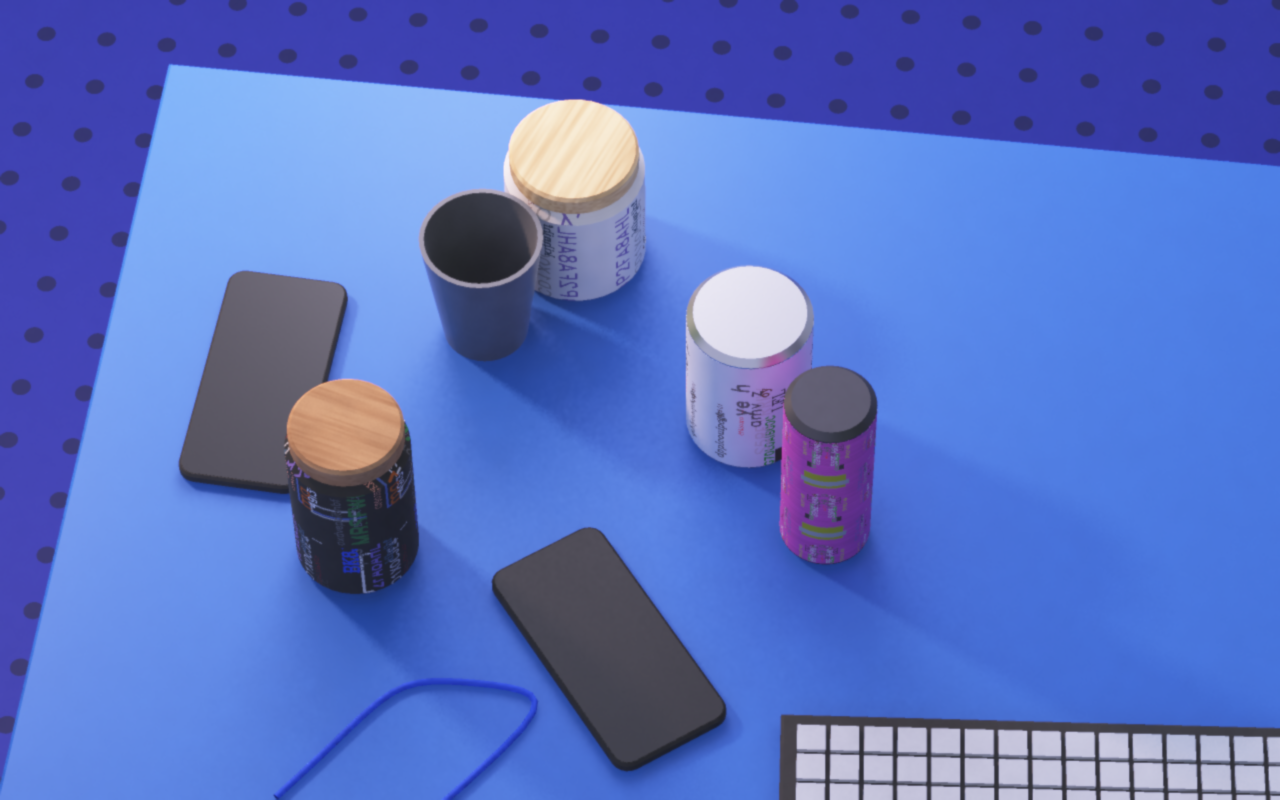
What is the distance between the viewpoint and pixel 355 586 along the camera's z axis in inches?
104.19

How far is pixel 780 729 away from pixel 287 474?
1.037ft

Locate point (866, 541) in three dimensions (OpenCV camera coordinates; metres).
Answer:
(0.133, 0.083, 2.673)

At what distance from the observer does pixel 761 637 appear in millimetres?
2641

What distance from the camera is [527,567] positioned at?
8.727 feet

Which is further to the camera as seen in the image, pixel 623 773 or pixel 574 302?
pixel 574 302

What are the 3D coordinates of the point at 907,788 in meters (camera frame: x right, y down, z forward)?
(0.150, 0.218, 2.563)

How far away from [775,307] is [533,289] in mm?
164

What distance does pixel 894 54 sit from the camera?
148.06 inches

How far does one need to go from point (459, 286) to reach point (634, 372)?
0.14 meters

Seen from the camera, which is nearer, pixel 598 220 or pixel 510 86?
pixel 598 220

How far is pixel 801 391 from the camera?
2.58 m

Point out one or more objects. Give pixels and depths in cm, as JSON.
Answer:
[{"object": "cup", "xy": [482, 270], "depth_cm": 276.5}]

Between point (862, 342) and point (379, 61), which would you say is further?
point (379, 61)

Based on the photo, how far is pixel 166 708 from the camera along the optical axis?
2.62m

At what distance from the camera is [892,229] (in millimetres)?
2810

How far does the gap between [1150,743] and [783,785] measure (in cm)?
20.9

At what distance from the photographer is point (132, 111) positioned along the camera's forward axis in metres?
3.73
